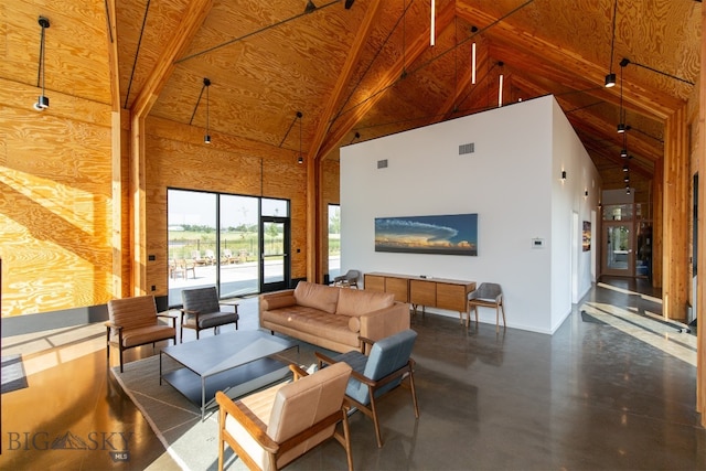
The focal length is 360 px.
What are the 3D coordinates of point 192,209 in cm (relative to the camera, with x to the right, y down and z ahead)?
(-371, -61, 833)

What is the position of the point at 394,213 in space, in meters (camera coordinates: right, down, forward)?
(0.94, -0.50, 8.16)

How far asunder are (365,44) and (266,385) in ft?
24.2

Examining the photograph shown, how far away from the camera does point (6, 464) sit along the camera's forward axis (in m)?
2.89

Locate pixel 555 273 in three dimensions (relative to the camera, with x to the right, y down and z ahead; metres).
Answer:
(3.50, 0.65, 6.22)

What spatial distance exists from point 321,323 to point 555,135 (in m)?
5.06

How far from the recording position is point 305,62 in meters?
7.92

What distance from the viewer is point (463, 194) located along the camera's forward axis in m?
7.07

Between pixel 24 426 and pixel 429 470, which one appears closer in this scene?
pixel 429 470

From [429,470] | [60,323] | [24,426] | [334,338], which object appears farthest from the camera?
[60,323]

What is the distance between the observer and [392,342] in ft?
10.5

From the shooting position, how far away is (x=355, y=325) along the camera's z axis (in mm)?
4668

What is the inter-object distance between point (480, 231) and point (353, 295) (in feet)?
9.45

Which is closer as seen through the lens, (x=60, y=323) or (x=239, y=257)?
(x=60, y=323)

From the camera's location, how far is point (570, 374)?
14.6 ft

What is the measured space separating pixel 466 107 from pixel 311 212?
5787 mm

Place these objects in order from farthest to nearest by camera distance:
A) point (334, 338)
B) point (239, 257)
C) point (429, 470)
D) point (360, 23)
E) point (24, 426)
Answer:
point (239, 257)
point (360, 23)
point (334, 338)
point (24, 426)
point (429, 470)

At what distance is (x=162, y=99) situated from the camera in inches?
292

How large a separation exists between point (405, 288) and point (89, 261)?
6079 mm

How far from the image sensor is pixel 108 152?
702 cm

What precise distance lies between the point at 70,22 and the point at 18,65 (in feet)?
3.84

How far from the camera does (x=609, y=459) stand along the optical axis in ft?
9.73

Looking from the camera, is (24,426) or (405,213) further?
(405,213)
